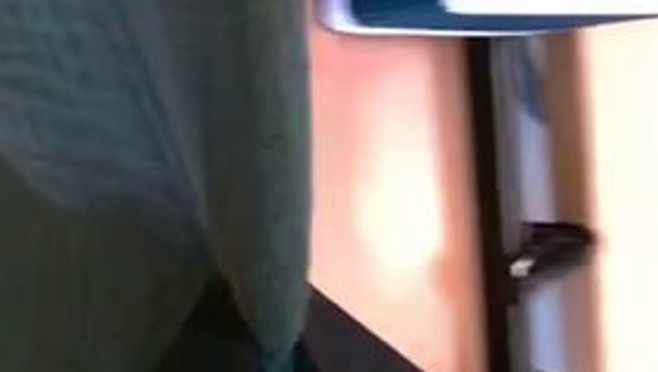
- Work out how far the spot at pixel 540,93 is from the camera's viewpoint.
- 49 centimeters.
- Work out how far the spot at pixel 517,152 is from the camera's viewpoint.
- 47 centimeters.
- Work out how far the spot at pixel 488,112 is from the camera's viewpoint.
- 46 centimeters.
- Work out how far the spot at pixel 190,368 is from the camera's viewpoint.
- 8 centimeters.
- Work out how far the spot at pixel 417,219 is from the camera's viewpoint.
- 42 centimeters.
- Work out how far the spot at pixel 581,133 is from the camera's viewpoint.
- 53 centimeters.
